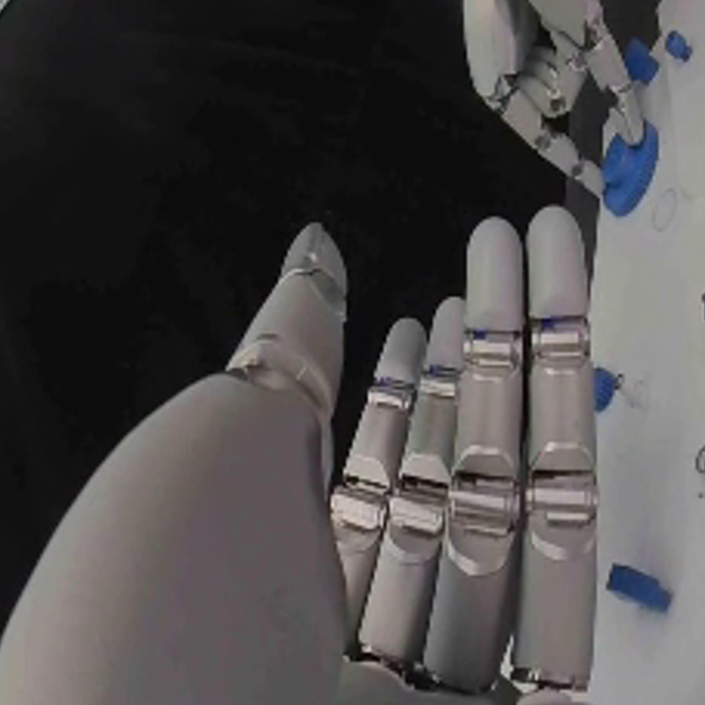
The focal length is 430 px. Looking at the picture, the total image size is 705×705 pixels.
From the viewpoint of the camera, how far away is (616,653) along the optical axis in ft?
0.455

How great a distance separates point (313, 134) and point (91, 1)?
0.730 metres

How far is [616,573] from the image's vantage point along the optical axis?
0.445 feet

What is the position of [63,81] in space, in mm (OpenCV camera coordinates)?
(-622, -518, 747)

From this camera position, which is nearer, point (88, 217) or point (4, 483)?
point (4, 483)

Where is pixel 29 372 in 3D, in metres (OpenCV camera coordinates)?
(-0.533, 0.015, 0.570)

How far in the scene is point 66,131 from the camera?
0.708 metres

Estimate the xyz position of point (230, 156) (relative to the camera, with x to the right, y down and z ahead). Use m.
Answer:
(-0.206, -0.282, 0.704)

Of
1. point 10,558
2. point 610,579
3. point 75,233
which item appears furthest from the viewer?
point 75,233

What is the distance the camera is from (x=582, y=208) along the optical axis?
1.087 ft

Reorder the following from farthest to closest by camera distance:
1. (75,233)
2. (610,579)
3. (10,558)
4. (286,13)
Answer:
(286,13)
(75,233)
(10,558)
(610,579)

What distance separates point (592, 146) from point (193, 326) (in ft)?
1.795

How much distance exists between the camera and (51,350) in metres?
0.584

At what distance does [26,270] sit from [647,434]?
86.6cm

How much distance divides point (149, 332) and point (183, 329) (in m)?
0.056

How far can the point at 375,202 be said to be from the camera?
2.287 feet

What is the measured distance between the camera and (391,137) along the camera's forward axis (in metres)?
0.734

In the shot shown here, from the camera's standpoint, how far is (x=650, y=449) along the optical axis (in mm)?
176

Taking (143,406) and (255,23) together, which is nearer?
(143,406)

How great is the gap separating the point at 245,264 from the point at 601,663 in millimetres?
613

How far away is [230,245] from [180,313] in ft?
0.391

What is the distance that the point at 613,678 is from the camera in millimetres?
133
